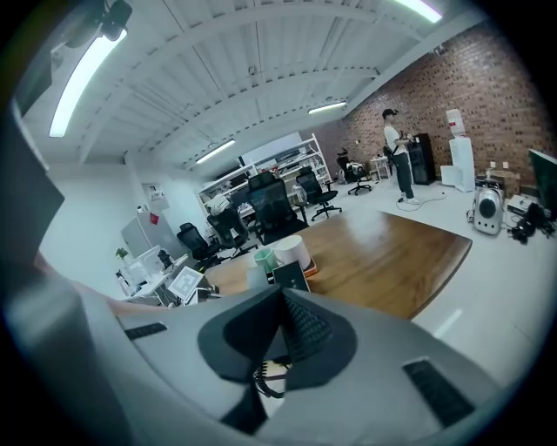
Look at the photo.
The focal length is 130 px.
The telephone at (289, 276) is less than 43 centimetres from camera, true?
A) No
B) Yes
B) Yes
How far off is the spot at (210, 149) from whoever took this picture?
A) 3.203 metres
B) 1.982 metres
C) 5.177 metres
A) 3.203 metres
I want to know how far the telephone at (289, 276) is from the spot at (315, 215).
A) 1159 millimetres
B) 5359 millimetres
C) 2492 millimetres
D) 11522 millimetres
C) 2492 millimetres
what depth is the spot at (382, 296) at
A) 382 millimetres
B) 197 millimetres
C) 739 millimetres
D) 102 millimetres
B) 197 millimetres
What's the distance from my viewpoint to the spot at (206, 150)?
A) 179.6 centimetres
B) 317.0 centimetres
B) 317.0 centimetres
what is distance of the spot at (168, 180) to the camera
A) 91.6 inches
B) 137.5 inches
A) 91.6 inches
